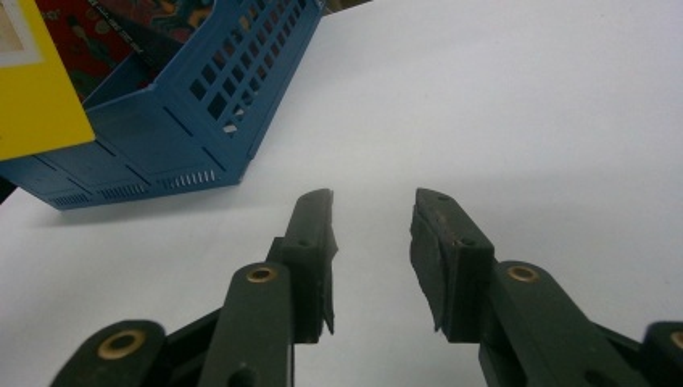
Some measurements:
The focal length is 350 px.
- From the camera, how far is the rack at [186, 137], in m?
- 0.233 metres
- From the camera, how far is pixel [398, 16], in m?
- 0.328 metres
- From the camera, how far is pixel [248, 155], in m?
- 0.274 metres
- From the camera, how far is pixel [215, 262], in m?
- 0.224 metres
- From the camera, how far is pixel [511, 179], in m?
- 0.174 metres
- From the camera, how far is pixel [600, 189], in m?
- 0.154 metres
